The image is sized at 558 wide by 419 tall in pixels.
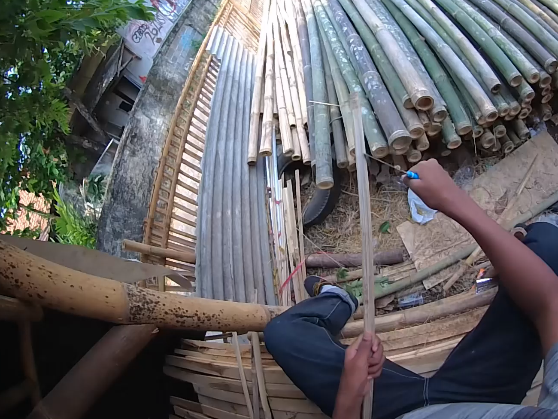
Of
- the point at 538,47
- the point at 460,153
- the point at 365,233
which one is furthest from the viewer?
the point at 460,153

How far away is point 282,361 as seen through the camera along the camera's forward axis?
20.08 inches

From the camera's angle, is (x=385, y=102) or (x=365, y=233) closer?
(x=365, y=233)

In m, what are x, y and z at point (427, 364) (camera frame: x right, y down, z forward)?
(0.333, 0.384, 0.476)

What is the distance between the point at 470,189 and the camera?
122.5 cm

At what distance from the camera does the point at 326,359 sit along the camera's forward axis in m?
0.474

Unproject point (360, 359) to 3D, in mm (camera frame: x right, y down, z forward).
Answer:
(120, 244, 358)

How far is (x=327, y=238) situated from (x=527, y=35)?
1663 millimetres

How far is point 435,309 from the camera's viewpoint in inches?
23.35

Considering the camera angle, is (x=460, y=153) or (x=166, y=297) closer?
(x=166, y=297)

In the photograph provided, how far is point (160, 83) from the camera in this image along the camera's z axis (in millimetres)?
4989

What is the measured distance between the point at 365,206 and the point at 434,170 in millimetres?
136

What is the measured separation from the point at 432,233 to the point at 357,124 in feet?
3.686

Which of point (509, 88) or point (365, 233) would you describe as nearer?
point (365, 233)

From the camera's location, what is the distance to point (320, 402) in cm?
47.3

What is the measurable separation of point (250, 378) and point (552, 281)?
0.891m

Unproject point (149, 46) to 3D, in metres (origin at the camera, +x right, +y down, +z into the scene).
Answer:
(-3.306, -3.763, 4.927)

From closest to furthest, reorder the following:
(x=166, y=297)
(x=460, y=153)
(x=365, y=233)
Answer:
1. (x=365, y=233)
2. (x=166, y=297)
3. (x=460, y=153)

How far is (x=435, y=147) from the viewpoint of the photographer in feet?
4.208

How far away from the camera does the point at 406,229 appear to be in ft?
4.461

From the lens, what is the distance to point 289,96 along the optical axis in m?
1.843

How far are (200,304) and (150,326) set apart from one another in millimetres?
137

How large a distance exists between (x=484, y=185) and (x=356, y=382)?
136.2cm
